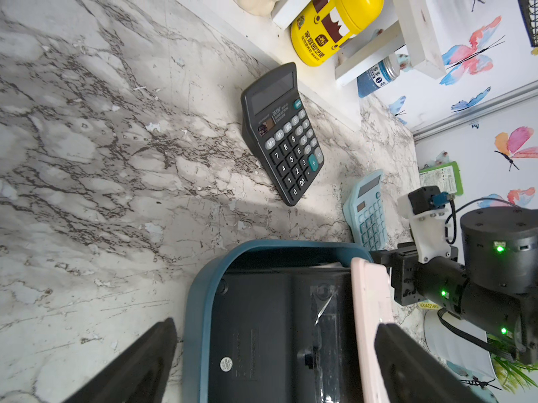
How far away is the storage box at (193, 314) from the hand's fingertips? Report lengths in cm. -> 9.9 cm.
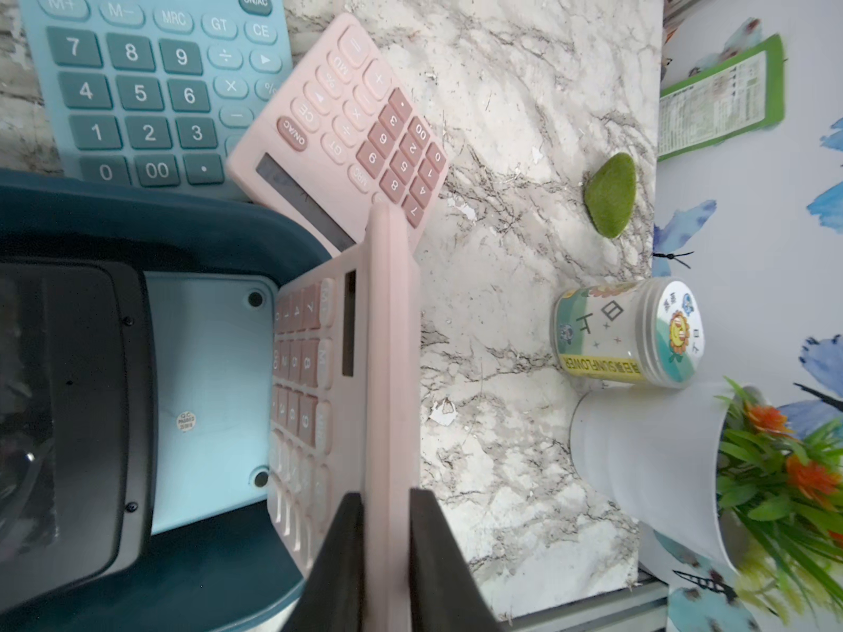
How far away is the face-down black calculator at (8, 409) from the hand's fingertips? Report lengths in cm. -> 12.9 cm.
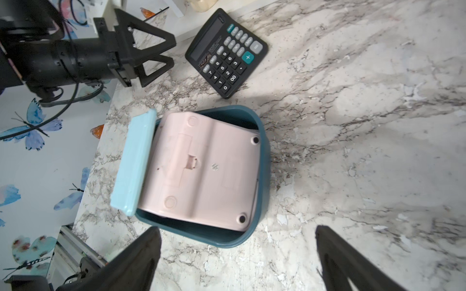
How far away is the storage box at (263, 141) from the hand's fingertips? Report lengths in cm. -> 11.2 cm.
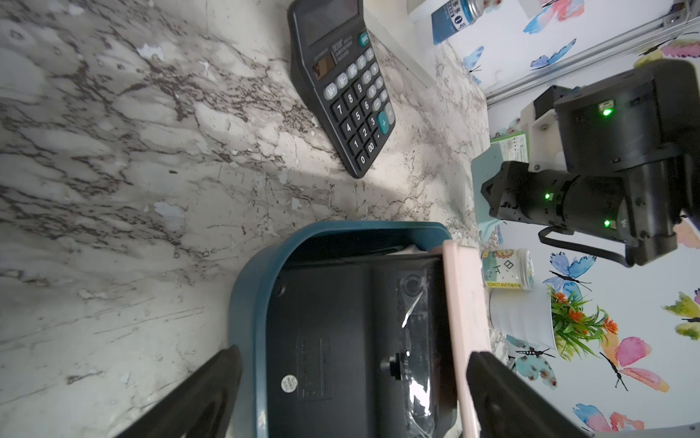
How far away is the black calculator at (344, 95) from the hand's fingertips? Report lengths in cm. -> 21.0 cm.
